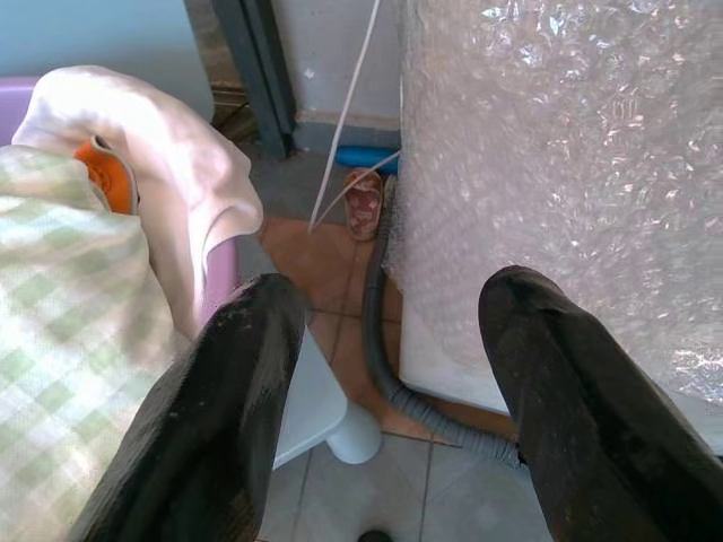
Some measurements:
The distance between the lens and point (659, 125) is 145 millimeters.
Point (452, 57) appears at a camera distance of 164 millimeters.
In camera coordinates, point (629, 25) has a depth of 127 millimeters.
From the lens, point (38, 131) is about 305 millimeters away.
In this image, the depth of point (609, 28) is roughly 130 millimeters.
